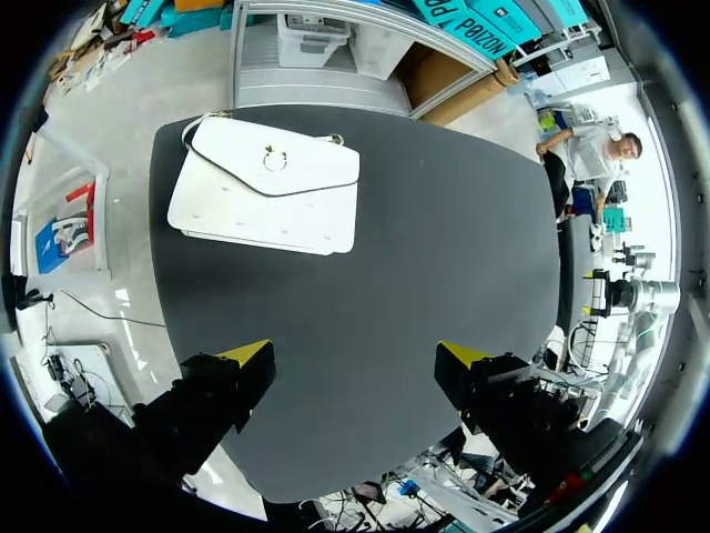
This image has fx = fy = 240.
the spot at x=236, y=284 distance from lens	25.7 cm
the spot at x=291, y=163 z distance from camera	22.1 cm
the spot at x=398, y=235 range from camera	35.0 cm
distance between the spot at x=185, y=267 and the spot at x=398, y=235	29.8 cm
